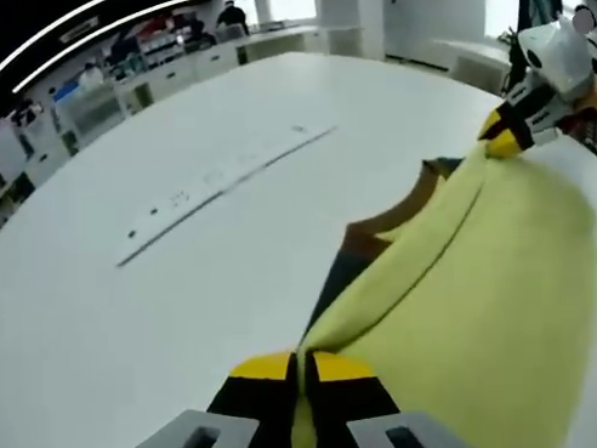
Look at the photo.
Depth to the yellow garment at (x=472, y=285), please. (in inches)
around 5.3 inches
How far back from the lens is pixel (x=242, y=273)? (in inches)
around 6.9 inches
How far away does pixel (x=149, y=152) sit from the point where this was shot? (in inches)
around 14.3 inches
